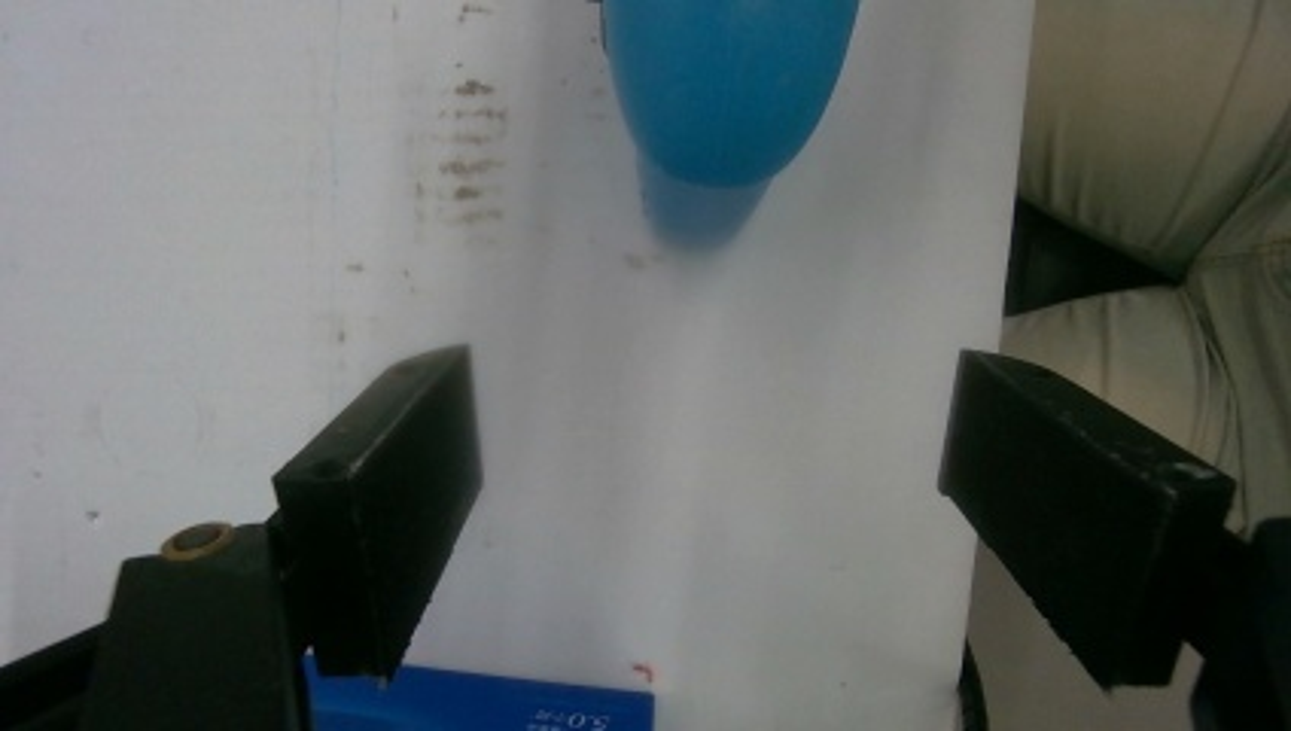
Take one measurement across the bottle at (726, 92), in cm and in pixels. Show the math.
Actual size ≈ 4.4 cm
Endpoints: (619, 92), (829, 92)
Size in the image = 829 - 619 = 210 px
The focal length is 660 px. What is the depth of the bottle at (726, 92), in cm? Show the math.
Distance = focal length · actual size / size in the image = 660 · 4.4 / 210 = 13.8 cm
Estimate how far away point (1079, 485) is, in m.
0.07
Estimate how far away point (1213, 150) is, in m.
0.39
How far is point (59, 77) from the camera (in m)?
0.29
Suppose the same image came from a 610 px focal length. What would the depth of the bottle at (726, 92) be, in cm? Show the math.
Distance = focal length · actual size / size in the image = 610 · 4.4 / 210 = 12.8 cm
